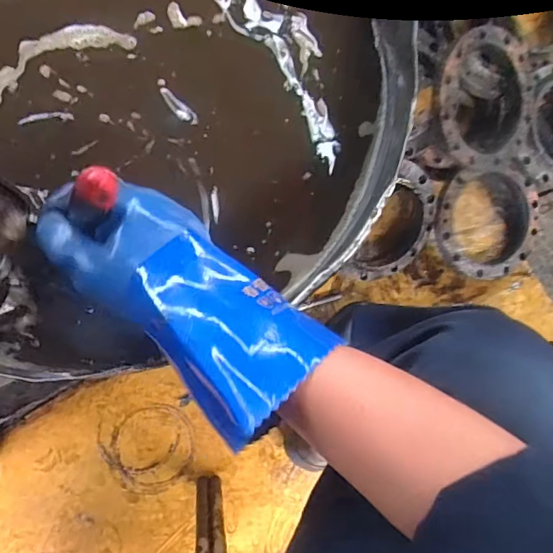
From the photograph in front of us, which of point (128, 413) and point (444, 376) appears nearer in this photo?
point (444, 376)

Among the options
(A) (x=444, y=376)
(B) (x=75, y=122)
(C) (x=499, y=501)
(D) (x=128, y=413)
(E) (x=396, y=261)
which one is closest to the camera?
(C) (x=499, y=501)

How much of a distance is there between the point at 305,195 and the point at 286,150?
47 mm

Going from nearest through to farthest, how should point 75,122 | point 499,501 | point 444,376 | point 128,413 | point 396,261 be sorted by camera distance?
point 499,501 → point 444,376 → point 75,122 → point 128,413 → point 396,261

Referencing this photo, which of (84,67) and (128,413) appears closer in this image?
(84,67)

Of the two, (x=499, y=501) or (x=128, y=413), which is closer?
(x=499, y=501)

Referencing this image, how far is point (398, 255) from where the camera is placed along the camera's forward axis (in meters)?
0.830

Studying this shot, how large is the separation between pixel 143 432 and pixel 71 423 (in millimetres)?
104

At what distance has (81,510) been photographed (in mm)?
710

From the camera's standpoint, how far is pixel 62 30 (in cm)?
45.6

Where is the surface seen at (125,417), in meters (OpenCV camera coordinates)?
(-0.222, 0.209, 0.733)

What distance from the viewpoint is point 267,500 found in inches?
29.44

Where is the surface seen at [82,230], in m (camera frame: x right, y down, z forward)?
(-0.130, -0.031, 0.334)

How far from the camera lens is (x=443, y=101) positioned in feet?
2.370

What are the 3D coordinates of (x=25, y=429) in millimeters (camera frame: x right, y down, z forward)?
(-356, 218, 706)

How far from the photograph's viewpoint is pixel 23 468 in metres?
0.698

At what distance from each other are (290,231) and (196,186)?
98mm

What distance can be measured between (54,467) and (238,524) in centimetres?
28.0

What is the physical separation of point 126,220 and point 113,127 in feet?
0.599

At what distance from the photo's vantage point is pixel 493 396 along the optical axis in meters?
0.300

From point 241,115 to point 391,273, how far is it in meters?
0.455

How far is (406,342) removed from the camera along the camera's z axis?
36.4 cm

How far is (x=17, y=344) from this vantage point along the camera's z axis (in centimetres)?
41.1
